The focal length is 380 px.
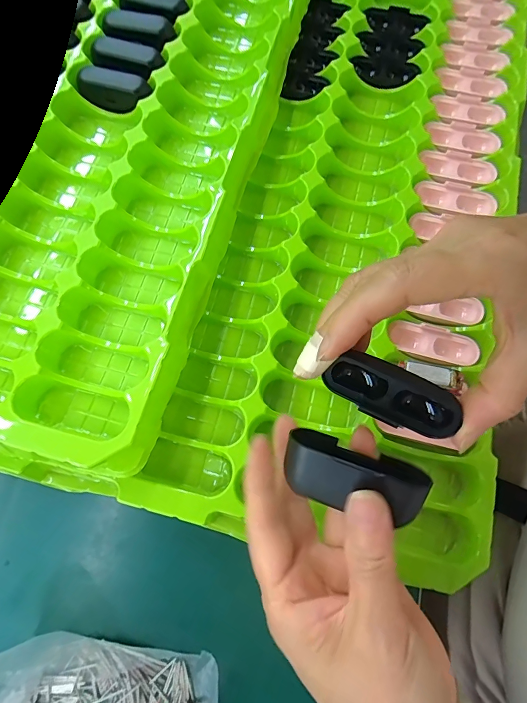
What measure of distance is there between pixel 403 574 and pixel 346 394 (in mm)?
123

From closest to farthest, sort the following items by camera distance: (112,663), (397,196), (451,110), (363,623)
1. (363,623)
2. (112,663)
3. (397,196)
4. (451,110)

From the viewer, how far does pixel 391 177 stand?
0.319 metres

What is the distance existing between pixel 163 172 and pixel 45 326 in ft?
0.504

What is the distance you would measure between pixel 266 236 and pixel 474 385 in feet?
0.676

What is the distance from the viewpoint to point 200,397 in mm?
273

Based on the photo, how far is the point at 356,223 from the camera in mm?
324

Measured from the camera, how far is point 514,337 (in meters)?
0.162

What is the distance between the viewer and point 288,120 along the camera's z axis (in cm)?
35.9

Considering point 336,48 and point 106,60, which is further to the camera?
point 336,48

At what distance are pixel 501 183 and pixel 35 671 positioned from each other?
45.6 cm

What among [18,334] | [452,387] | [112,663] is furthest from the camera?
[18,334]

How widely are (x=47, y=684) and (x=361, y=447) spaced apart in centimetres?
23.4

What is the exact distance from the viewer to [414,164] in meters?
0.305

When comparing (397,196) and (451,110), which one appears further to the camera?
(451,110)

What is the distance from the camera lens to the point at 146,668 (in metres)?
0.230

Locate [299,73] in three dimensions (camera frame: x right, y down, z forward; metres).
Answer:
(0.032, -0.251, 0.346)

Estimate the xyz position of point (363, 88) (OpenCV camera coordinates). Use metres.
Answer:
(0.092, -0.240, 0.351)

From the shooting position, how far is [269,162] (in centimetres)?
33.2

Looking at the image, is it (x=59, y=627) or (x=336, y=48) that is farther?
(x=336, y=48)

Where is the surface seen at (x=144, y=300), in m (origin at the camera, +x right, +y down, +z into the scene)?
(-0.086, -0.037, 0.276)

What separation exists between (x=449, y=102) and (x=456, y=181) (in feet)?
0.279

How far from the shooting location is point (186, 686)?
0.744ft
